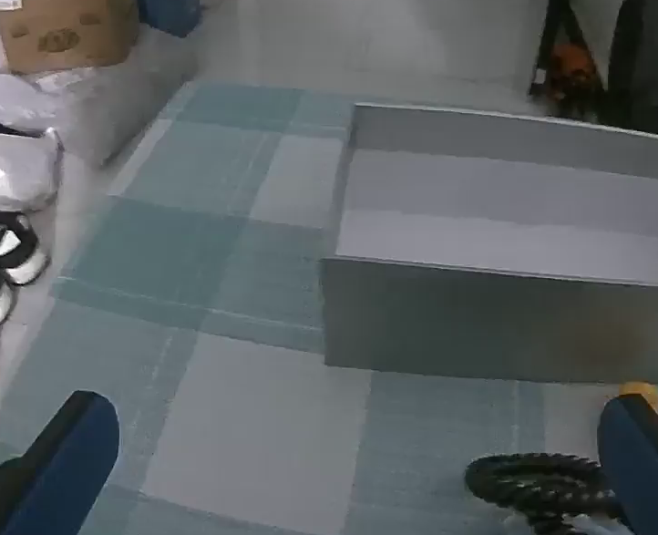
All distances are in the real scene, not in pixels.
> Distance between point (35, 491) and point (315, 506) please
It comes to 12.7 centimetres.
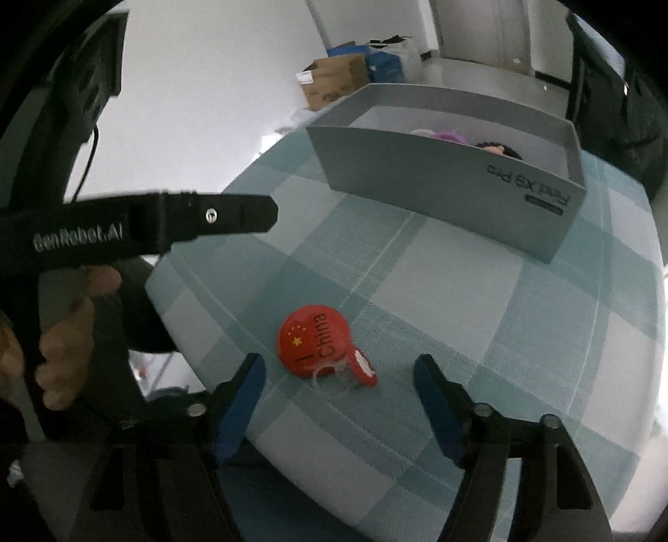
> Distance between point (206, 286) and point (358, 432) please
It comes to 15.9 centimetres.
